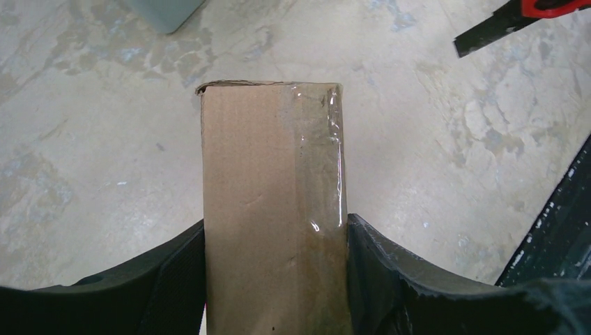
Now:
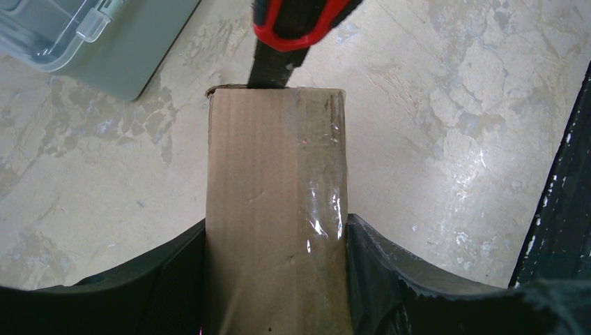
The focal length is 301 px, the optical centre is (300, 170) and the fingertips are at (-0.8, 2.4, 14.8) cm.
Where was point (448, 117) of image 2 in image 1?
[477, 130]
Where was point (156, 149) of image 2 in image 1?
[186, 93]
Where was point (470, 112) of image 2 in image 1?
[497, 130]
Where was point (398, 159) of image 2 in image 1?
[425, 158]
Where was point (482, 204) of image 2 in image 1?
[487, 215]
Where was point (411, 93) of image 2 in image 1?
[450, 99]
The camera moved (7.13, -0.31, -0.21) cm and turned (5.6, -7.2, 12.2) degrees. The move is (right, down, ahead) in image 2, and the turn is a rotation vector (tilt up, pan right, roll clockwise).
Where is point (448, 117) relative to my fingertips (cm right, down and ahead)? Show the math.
Match in image 1: (477, 130)
Lens distortion: small
Without the rotation = (477, 130) rotated by (-5.6, 7.2, -12.2) degrees = (518, 114)
Parallax in x = 518 − 448 = 70 px
Pixels from centre = 518 − 300 = 218 px
Depth = (focal length × move right − pixels from centre × move ahead) ÷ parallax = (301 × 7.13 − 218 × (-0.21)) ÷ 70 = (2146.13 − (-45.78)) ÷ 70 = 2191.91 ÷ 70 = 31.3 cm
Right of the camera ≈ 15.6 cm
Down from the camera ≈ -5.5 cm
From the fingertips = (right, down, depth) − fingertips = (15.6, -5.5, 31.3) − (-0.8, 2.4, 14.8) = (16.4, -7.9, 16.5) cm
Between the fingers? no
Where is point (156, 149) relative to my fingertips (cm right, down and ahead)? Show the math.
Match in image 1: (186, 93)
Lens distortion: small
Without the rotation = (186, 93) rotated by (-5.6, 7.2, -12.2) degrees = (219, 146)
Parallax in x = 219 − 156 = 63 px
Pixels from centre = 219 − 300 = -81 px
Depth = (focal length × move right − pixels from centre × move ahead) ÷ parallax = (301 × 7.13 − (-81) × (-0.21)) ÷ 63 = (2146.13 − 17.01) ÷ 63 = 2129.12 ÷ 63 = 33.8 cm
Right of the camera = (x − centre x) × depth ÷ focal length = (156 − 300) × 33.8 ÷ 301 = -16.2 cm
Down from the camera = (y − centre y) × depth ÷ focal length = (149 − 170) × 33.8 ÷ 301 = -2.4 cm
From the fingertips = (right, down, depth) − fingertips = (-16.2, -2.4, 33.8) − (-0.8, 2.4, 14.8) = (-15.4, -4.8, 19.0) cm
Between the fingers? no
